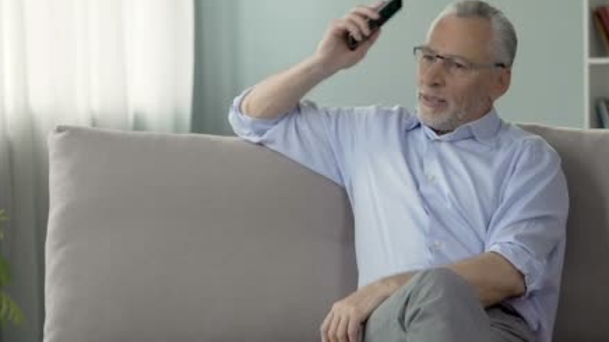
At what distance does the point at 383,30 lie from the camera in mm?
5169

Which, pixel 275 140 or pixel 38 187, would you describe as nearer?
pixel 275 140

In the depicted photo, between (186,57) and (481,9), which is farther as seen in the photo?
(186,57)

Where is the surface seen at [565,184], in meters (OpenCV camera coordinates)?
(0.51, 0.03, 2.47)

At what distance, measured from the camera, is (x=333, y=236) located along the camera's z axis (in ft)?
8.34

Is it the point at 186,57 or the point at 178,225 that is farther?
the point at 186,57

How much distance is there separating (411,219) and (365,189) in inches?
4.4

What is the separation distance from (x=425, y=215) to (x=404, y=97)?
8.72ft

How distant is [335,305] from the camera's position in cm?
225

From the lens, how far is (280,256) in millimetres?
2499

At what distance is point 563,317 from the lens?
8.12ft

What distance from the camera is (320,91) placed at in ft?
17.1

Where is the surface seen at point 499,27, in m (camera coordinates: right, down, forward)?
(0.41, -0.30, 2.68)

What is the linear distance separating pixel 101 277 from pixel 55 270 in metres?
0.10

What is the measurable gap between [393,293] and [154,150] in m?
0.64

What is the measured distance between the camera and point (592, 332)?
2.47 m

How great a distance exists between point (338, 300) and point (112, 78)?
8.45 feet

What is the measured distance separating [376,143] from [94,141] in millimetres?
575

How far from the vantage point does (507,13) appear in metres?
5.11

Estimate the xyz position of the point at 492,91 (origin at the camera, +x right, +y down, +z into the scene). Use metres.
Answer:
(0.40, -0.17, 2.70)

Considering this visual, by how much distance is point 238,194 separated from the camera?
8.30 ft
